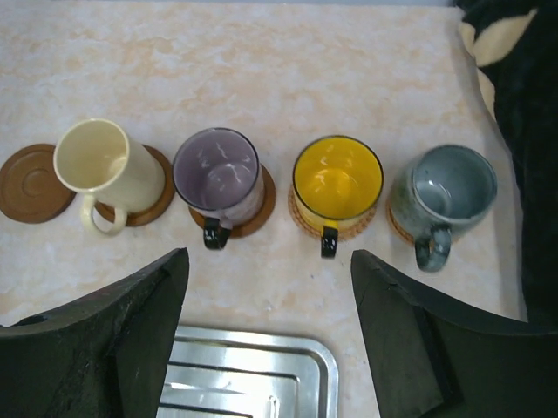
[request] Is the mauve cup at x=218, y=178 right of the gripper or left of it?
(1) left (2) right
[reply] 1
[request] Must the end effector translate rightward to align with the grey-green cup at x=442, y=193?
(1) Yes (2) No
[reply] 1
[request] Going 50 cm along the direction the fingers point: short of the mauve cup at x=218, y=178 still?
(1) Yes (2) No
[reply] 2
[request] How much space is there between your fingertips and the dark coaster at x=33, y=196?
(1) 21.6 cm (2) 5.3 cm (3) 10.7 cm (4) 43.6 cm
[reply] 4
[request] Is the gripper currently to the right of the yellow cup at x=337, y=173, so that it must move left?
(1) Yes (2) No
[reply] 2
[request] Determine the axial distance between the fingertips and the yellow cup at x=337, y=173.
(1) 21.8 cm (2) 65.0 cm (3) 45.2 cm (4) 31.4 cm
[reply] 1
